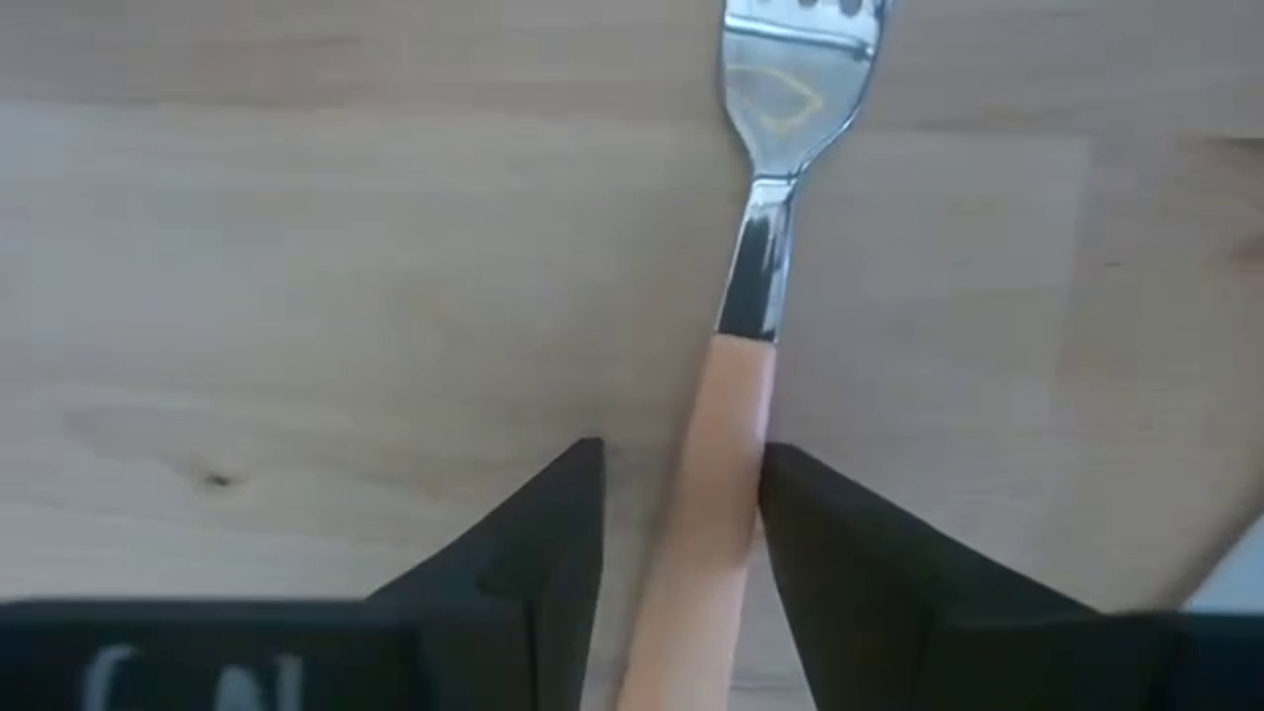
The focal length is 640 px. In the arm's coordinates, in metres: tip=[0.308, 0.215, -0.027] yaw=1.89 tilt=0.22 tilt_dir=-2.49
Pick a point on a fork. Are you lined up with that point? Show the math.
Fork: at (735, 376)
Going straight down, the gripper lands at: (692, 461)
Offset right in the image ≈ 0.006 m
Offset up in the image ≈ 0.017 m
Image right, in the arm's axes = (cos(yaw), sin(yaw)) = (cos(1.89), sin(1.89)) = (-0.314, 0.949)
Image up, in the arm's axes = (-sin(yaw), cos(yaw)) = (-0.949, -0.314)
Move = offset right × image right + offset up × image up = 0.006 × (-0.314, 0.949) + 0.017 × (-0.949, -0.314) = (-0.018, 0.000) m
Goal = tip + move = (0.308, 0.215) + (-0.018, 0.000) = (0.290, 0.215) m
Distance to move = √((-0.018)² + 0.000²) = 0.018 m
Lined up (within 0.02 m)? 0.018 < 0.02, so yes
